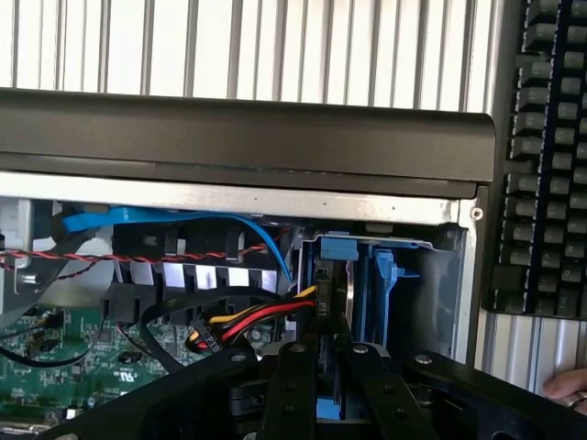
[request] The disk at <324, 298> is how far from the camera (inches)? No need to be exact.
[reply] I'd say 6 inches.
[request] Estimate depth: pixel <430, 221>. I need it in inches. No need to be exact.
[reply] 6 inches or so.
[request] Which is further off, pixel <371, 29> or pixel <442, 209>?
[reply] Pixel <371, 29> lies farther out.
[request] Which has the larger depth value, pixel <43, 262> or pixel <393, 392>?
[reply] It's pixel <43, 262>.
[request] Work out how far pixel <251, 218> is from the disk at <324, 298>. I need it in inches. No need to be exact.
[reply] Around 2 inches, point to point.
